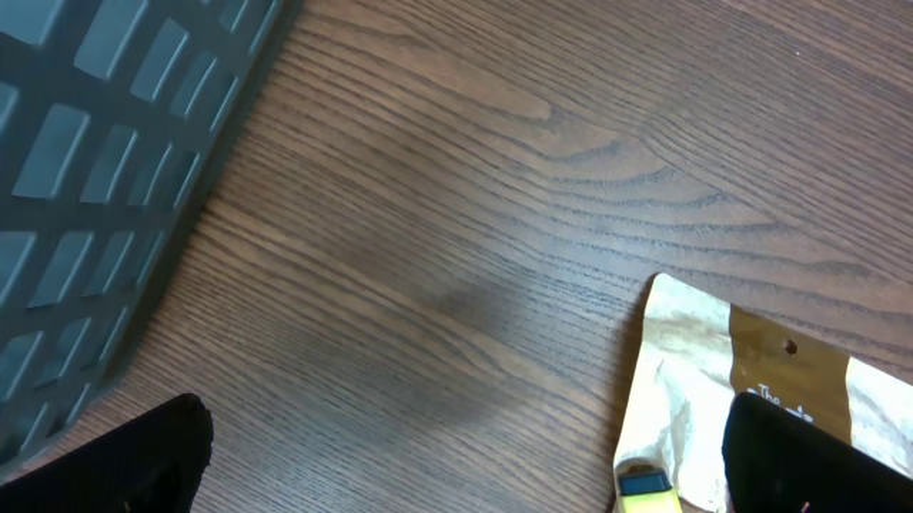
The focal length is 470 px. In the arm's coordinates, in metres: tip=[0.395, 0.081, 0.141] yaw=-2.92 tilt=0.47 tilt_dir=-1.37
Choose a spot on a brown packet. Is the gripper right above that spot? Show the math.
Brown packet: at (718, 354)
Spot straight below the gripper: (453, 326)
Error right in the picture ≈ 0.128 m
Error up in the picture ≈ -0.010 m
Picture right, in the arm's axes = (cos(yaw), sin(yaw)) = (cos(-2.92), sin(-2.92)) = (-0.976, -0.220)
Picture up, in the arm's axes = (-sin(yaw), cos(yaw)) = (0.220, -0.976)
Move = error right × picture right + error up × picture up = 0.128 × (-0.976, -0.220) + (-0.010) × (0.220, -0.976) = (-0.127, -0.018) m
Goal = tip + move = (0.395, 0.081) + (-0.127, -0.018) = (0.268, 0.063) m
Distance to move = √((-0.127)² + (-0.018)²) = 0.128 m
Lined up (within 0.02 m)? 0.128 ≥ 0.02, so no
